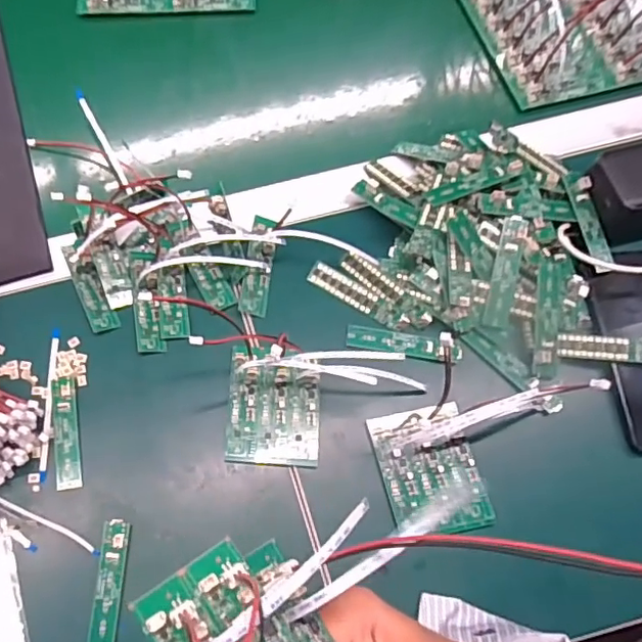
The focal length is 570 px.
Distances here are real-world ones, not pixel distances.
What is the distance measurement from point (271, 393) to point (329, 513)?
0.095m

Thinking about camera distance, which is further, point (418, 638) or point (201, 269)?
point (201, 269)

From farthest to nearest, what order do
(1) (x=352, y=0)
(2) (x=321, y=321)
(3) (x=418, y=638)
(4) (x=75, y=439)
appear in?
(1) (x=352, y=0), (2) (x=321, y=321), (4) (x=75, y=439), (3) (x=418, y=638)

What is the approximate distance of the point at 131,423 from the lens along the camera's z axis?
400 millimetres

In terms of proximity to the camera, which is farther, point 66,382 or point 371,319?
point 371,319

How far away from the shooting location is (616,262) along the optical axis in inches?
19.32

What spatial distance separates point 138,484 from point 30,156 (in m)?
0.306

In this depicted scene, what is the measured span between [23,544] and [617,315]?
45.9 centimetres

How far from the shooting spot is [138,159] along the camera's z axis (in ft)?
1.612

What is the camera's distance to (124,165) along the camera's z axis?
48.4 cm

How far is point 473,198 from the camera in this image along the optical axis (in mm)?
471

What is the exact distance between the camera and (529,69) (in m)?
0.561

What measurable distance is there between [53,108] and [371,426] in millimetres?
396

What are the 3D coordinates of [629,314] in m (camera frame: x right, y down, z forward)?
(0.218, 0.000, 0.462)

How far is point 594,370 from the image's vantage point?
1.496 ft

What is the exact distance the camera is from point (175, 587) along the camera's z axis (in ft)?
0.638

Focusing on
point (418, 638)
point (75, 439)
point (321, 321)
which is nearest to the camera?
point (418, 638)

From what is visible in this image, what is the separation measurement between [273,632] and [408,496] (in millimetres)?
212

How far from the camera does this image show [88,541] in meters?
0.360

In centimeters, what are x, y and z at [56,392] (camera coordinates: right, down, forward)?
(-19.8, 5.4, 39.7)

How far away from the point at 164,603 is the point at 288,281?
299mm

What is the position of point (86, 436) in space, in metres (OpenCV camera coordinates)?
(-0.173, 0.085, 0.390)

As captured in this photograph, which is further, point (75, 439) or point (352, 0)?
point (352, 0)
